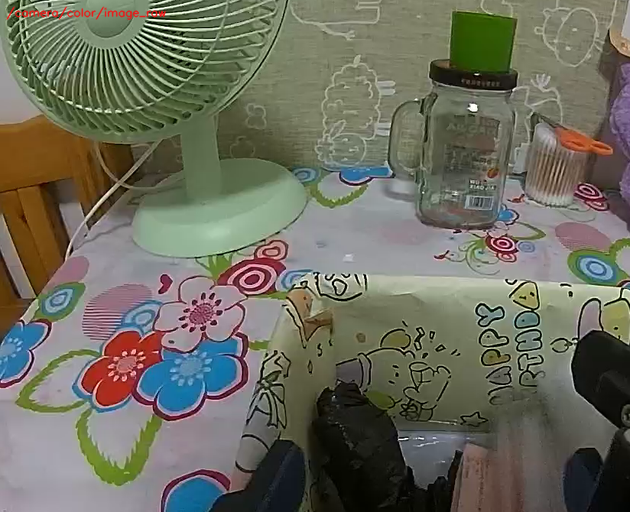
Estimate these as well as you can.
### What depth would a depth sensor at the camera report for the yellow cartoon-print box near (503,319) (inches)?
7 in

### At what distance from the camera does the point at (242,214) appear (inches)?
16 in

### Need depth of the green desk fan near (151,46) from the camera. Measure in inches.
11 in

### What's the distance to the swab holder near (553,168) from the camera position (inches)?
17 in

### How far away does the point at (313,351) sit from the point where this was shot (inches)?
7 in

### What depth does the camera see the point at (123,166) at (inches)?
21 in

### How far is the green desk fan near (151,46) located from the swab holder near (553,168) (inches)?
15 in

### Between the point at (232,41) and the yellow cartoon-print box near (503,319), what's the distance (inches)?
9 in

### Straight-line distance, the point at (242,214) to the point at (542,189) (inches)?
12 in

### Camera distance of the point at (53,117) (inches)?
12 in

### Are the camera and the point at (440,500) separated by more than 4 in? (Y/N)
Y

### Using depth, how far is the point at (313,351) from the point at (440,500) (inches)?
3 in

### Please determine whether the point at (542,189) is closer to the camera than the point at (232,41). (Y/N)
N

